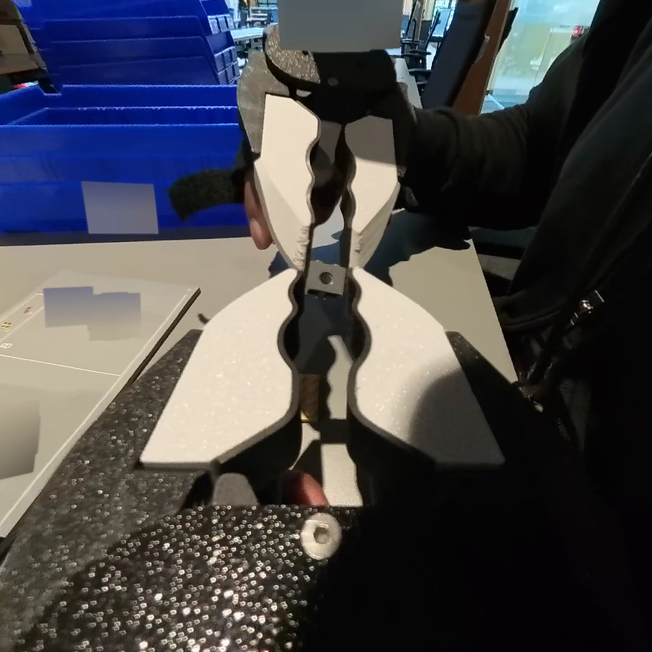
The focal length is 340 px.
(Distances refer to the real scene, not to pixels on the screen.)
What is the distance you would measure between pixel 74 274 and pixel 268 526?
12.91 inches

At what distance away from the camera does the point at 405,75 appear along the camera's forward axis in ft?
5.490

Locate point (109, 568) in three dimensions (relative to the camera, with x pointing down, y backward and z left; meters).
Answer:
(0.032, -0.048, 0.029)

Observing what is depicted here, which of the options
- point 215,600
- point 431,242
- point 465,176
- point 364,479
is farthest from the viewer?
point 431,242

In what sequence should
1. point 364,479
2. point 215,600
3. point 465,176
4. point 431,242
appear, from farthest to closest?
point 431,242, point 465,176, point 364,479, point 215,600

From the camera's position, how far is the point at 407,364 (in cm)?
8.4

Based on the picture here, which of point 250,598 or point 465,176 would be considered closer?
point 250,598

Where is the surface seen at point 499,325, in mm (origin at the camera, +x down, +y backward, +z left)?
(-3, -262, -132)

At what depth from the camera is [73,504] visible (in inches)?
2.31

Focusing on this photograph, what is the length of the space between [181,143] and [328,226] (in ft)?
0.528

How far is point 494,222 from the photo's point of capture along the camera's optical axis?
350mm

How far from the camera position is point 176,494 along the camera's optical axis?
0.197ft

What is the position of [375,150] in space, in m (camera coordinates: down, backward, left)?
(-0.089, -0.166, -0.025)

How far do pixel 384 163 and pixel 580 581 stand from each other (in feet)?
0.534

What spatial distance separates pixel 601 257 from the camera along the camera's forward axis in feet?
0.537

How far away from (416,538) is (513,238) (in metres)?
0.464

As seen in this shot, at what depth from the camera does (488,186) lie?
31.6 centimetres

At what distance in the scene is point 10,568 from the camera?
5.3 cm

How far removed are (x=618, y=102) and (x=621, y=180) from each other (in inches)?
2.19

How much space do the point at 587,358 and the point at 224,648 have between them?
188 mm

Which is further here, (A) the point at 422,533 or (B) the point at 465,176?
(B) the point at 465,176

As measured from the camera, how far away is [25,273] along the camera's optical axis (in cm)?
29.7

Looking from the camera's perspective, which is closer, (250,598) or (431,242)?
(250,598)
